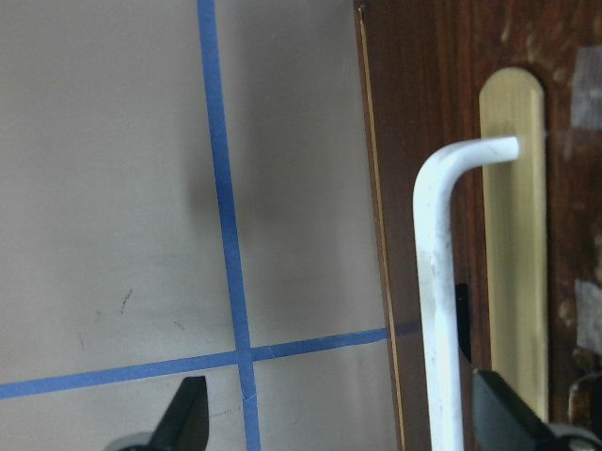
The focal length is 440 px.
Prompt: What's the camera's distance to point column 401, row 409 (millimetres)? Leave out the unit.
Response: 336

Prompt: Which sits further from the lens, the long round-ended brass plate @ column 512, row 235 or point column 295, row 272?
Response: point column 295, row 272

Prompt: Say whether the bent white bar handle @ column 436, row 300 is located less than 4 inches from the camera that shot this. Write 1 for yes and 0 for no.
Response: 0

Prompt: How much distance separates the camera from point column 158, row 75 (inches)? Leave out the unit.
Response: 10.6

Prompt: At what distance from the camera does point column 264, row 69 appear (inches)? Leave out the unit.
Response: 11.1

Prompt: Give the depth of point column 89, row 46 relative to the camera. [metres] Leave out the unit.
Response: 0.260

